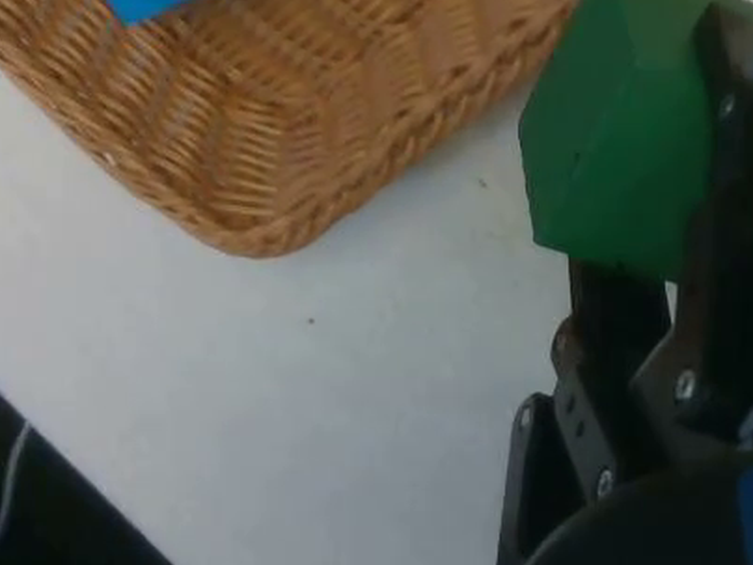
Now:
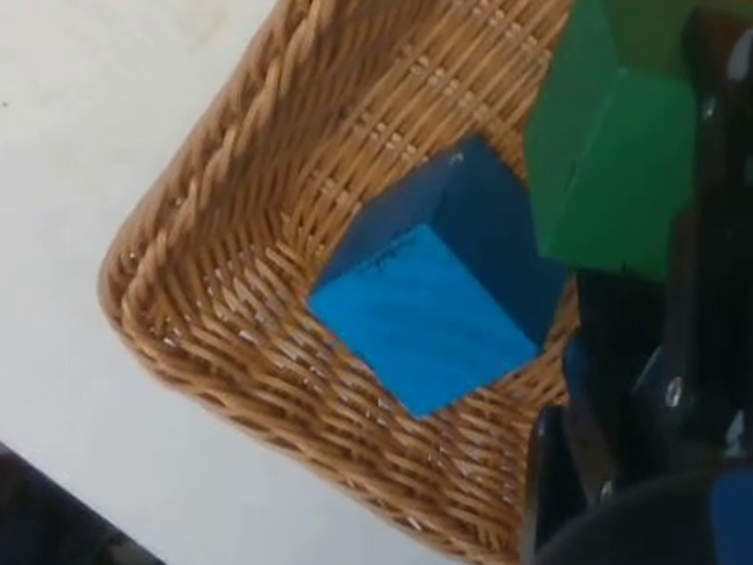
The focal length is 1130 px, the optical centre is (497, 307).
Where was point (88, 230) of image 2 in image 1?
out of view
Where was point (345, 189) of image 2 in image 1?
out of view
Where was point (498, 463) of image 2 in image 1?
[202, 131]
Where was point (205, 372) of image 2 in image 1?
out of view
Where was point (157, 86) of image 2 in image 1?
out of view
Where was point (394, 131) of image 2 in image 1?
out of view
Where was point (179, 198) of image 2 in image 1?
out of view
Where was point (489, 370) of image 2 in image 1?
out of view
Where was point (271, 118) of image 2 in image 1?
out of view
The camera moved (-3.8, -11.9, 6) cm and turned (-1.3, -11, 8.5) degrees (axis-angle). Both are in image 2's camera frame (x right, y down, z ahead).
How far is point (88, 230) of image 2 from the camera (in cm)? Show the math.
Same point in image 1: out of view, so can't triangulate
Estimated depth ≈ 41.2 cm
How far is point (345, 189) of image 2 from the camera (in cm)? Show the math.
Same point in image 1: out of view, so can't triangulate
Estimated depth ≈ 35.6 cm
